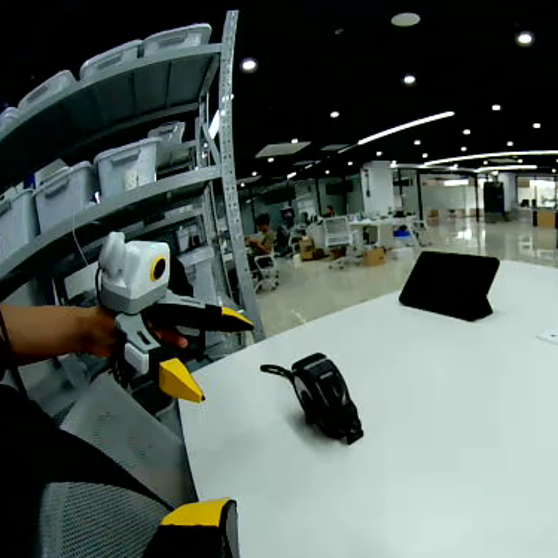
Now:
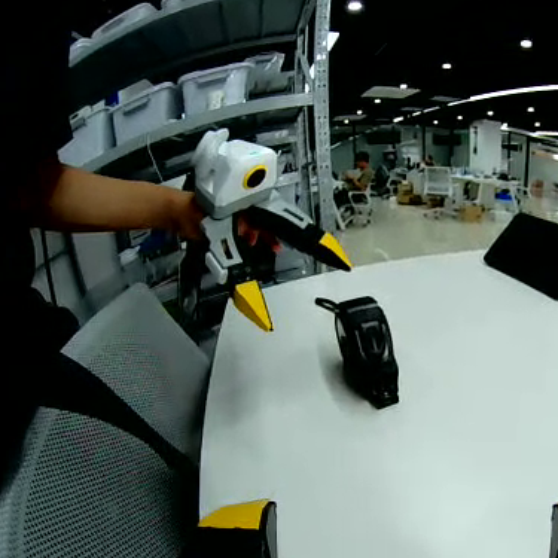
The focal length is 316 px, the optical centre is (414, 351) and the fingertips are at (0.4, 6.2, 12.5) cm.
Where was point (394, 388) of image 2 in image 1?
[357, 424]
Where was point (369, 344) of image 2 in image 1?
[330, 392]
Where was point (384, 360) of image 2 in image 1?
[343, 404]
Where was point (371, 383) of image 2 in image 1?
[337, 424]
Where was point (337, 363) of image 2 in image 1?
[299, 415]
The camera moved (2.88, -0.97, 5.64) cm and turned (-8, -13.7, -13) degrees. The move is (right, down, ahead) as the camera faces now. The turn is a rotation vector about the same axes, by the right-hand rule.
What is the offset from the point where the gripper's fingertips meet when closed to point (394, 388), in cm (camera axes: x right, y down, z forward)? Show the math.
Same point in image 1: (357, 424)
Lens distortion: too large to triangulate
Depth ≈ 31.4 cm
Right of the camera = (x − centre x) × depth ÷ focal length = (394 − 414) × 31.4 ÷ 316 = -2.0 cm
Down from the camera = (y − centre y) × depth ÷ focal length = (388 − 351) × 31.4 ÷ 316 = 3.7 cm
Offset = (right, down, depth) − fingertips = (-2.0, 3.7, 31.4) − (0.4, 6.2, 12.5) = (-2.4, -2.5, 18.9) cm
Is that point where the fingertips would close? no
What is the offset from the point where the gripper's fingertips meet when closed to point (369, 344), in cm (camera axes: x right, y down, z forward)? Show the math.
Same point in image 1: (330, 392)
Lens distortion: too large to triangulate
Depth ≈ 29.6 cm
Right of the camera = (x − centre x) × depth ÷ focal length = (369 − 414) × 29.6 ÷ 316 = -4.2 cm
Down from the camera = (y − centre y) × depth ÷ focal length = (344 − 351) × 29.6 ÷ 316 = -0.7 cm
Offset = (right, down, depth) − fingertips = (-4.2, -0.7, 29.6) − (0.4, 6.2, 12.5) = (-4.6, -6.9, 17.1) cm
Is that point where the fingertips would close? no
